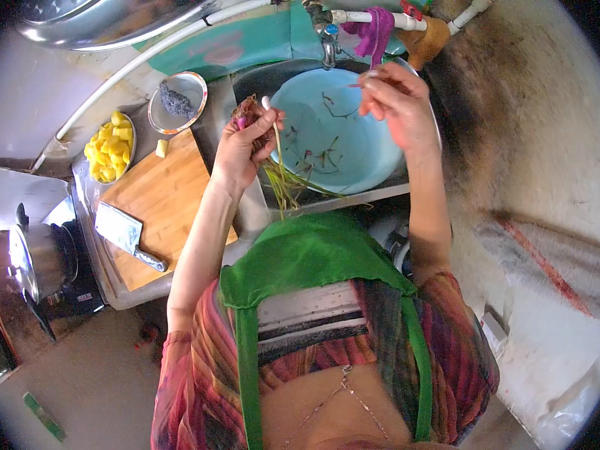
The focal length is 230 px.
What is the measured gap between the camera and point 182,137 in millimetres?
442

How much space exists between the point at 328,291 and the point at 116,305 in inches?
29.02

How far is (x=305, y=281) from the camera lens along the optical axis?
0.221 metres

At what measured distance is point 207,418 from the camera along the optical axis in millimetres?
137

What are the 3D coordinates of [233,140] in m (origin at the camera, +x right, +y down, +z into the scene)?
(-0.082, -0.105, 0.263)

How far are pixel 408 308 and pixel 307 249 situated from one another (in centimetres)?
14.5

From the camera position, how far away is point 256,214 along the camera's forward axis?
0.487 meters

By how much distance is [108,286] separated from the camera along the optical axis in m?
0.513

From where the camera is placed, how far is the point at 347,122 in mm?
601

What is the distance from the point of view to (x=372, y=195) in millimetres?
446

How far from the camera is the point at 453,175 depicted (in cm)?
58.6

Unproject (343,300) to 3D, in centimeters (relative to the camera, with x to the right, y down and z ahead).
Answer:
(4.0, 6.9, 20.2)

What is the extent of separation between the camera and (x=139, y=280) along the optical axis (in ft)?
1.661

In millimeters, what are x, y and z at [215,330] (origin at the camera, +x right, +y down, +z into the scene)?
(-81, 102, 195)
